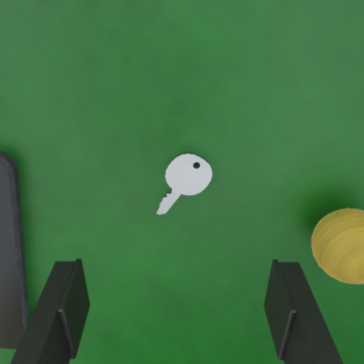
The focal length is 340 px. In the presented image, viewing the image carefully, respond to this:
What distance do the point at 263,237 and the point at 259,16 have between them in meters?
0.12

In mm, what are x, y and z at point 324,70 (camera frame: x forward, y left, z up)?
(158, -67, 52)

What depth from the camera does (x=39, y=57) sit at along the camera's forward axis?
154 mm

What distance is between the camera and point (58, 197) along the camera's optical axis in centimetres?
19.0

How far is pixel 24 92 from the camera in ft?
0.53

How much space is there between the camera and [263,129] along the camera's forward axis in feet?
0.56

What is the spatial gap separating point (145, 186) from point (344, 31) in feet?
0.40

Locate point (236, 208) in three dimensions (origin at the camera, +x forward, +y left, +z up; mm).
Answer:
(195, -31, -15)

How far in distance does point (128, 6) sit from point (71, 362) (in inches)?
10.14

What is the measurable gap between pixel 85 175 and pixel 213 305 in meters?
0.13

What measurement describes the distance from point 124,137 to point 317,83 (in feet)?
0.32

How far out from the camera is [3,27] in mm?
148

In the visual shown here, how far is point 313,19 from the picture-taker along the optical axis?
0.485 ft

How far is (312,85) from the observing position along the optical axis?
0.530ft

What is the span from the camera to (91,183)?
0.611 ft

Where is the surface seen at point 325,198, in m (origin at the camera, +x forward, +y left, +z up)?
(0.192, -0.081, -0.009)

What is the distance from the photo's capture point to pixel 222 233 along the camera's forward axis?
0.667ft
